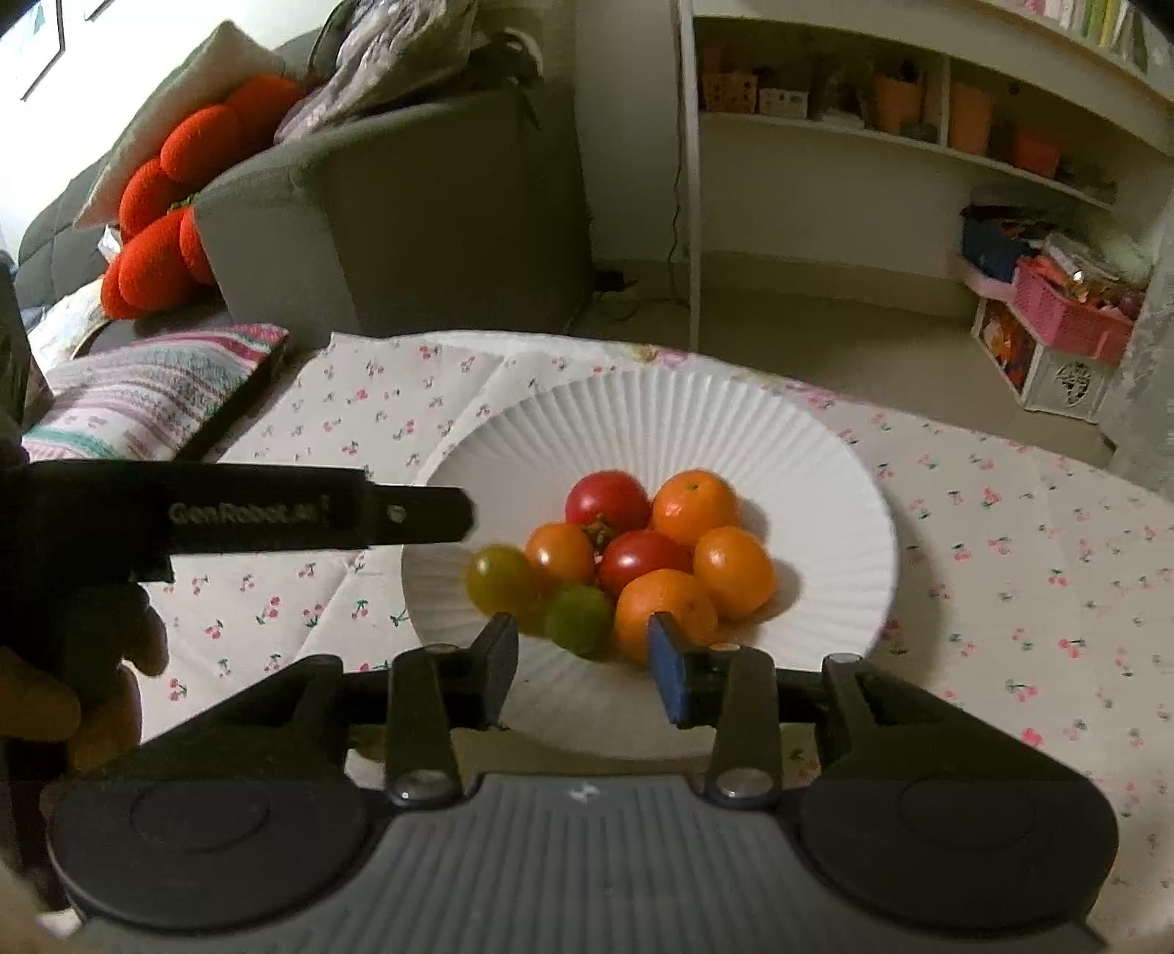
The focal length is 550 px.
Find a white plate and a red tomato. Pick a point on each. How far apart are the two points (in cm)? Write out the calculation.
White plate: pixel (813, 505), depth ≈ 23.7 cm
Red tomato: pixel (633, 555), depth ≈ 21.5 cm
Offset across the image ≈ 8.9 cm
Depth offset = 23.7 − 21.5 = 2.2 cm
Total distance = √(offset across the image² + depth offset²) = √(8.9² + 2.2²) = 9.2 cm
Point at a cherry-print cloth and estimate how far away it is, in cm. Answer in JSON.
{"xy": [1033, 607], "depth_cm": 20.8}
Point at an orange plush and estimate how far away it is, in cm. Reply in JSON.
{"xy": [161, 266], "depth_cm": 44.9}
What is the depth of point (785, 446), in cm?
26.0
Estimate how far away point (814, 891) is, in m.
0.04
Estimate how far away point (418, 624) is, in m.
0.20
